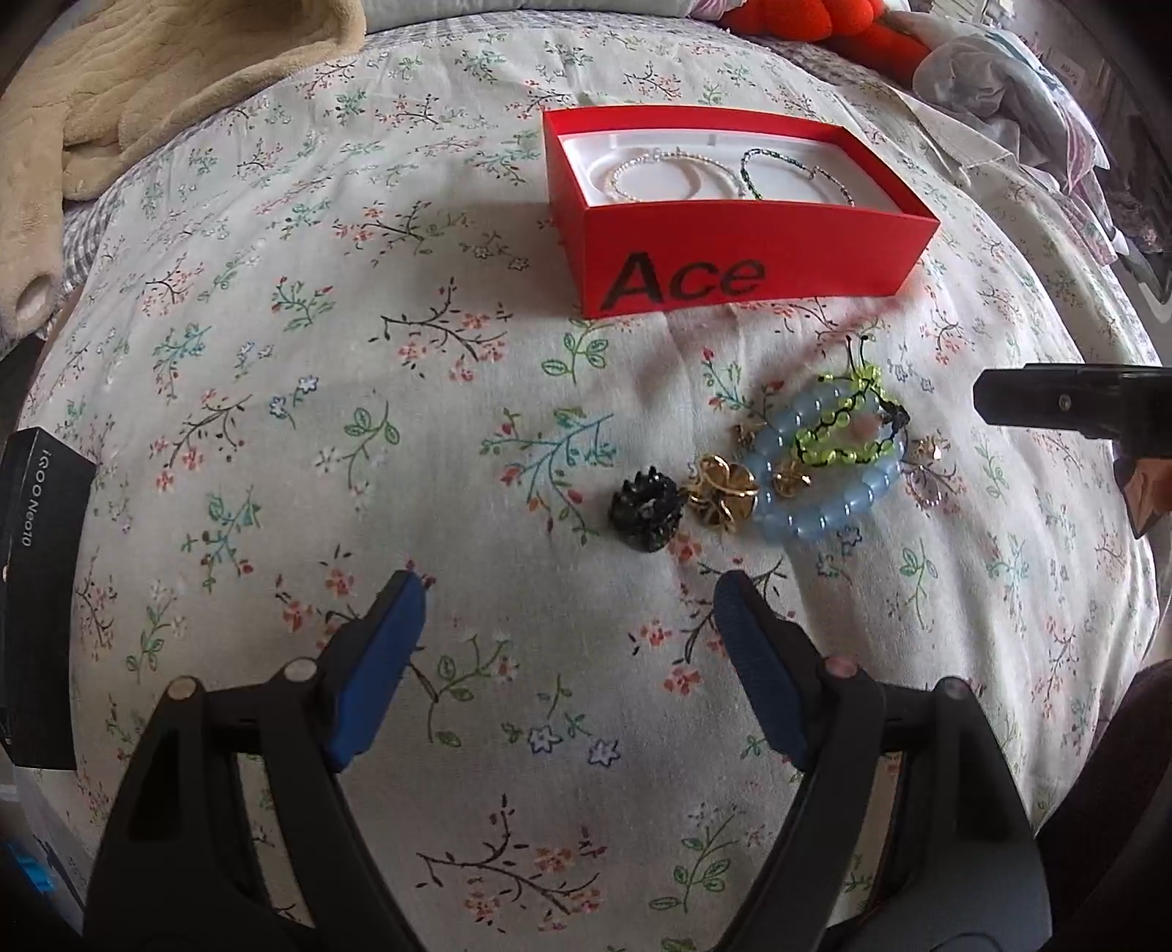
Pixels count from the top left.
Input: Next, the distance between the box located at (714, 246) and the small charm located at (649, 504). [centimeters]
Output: 9.9 cm
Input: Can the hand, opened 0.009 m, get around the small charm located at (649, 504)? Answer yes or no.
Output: No
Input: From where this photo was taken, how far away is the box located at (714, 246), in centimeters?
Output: 14.9 cm
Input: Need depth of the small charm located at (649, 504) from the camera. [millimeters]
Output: 136 mm
